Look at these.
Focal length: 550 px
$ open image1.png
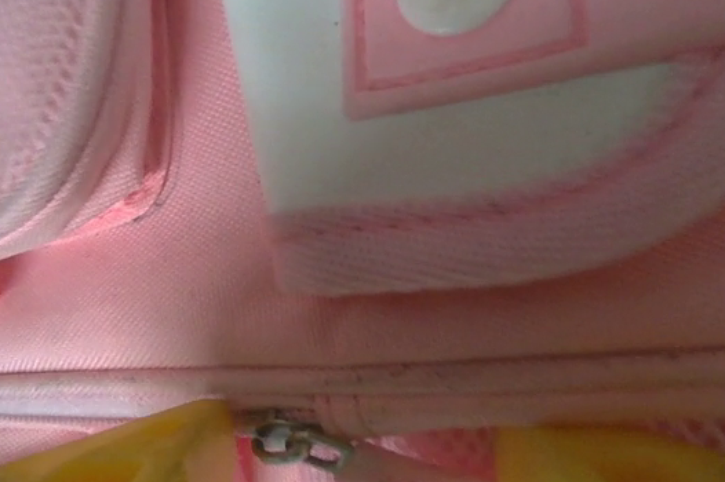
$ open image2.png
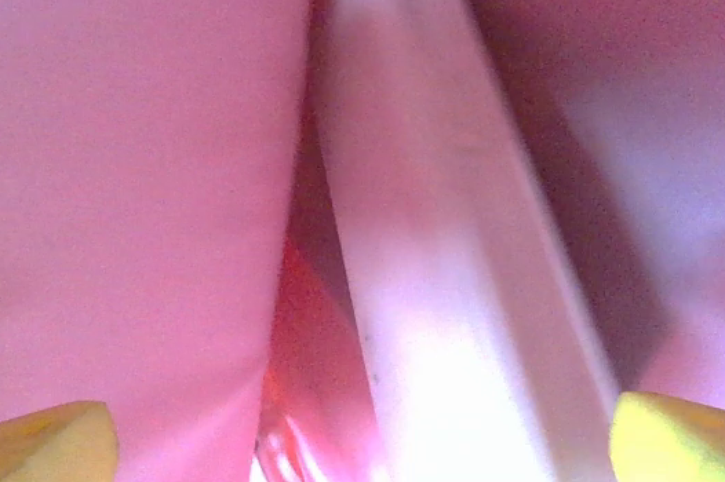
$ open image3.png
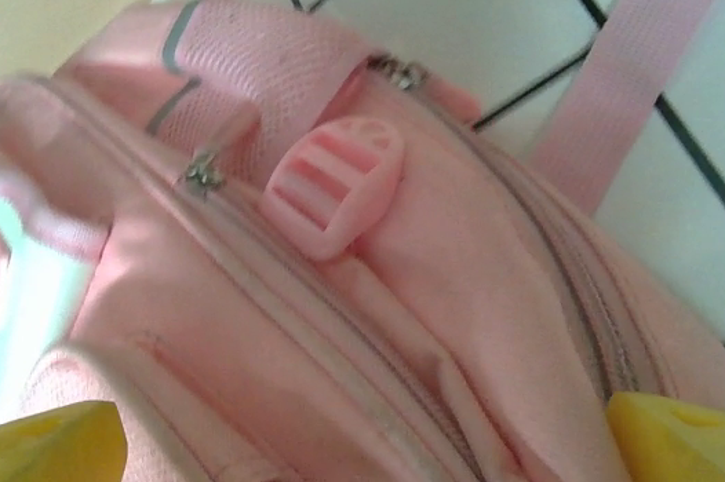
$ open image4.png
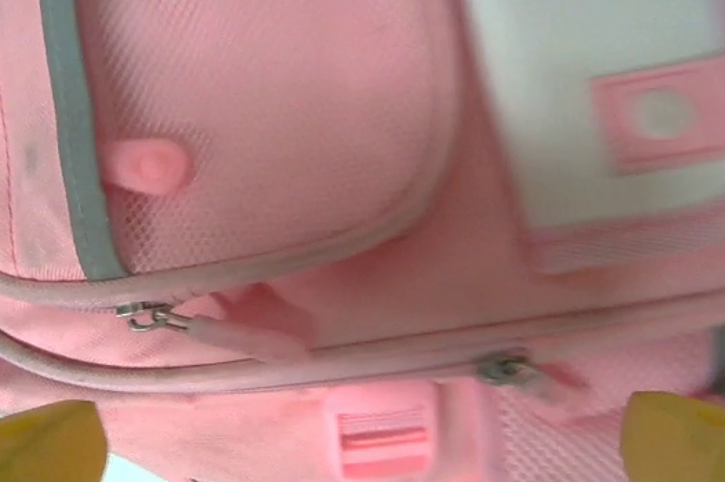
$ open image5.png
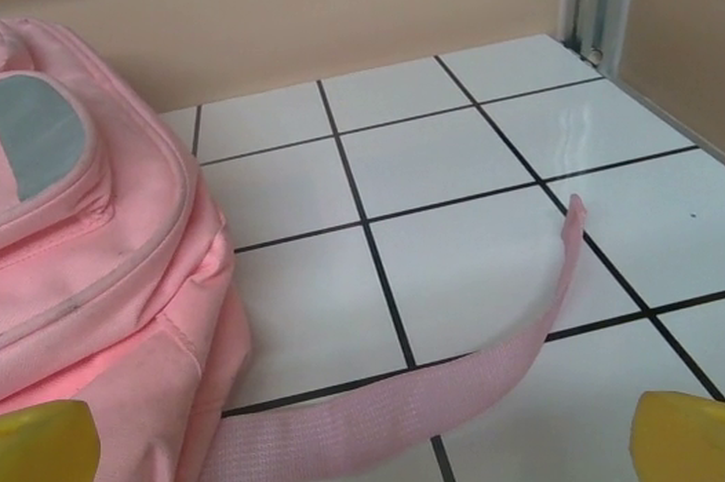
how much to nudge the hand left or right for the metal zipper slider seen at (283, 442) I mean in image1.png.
left by 1.2 cm
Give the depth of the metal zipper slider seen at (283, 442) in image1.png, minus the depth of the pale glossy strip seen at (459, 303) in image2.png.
-2.5 cm
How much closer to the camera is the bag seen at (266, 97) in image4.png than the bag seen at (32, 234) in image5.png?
5.6 cm
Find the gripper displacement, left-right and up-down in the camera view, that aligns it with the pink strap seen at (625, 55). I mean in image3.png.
right by 8.7 cm, up by 4.4 cm
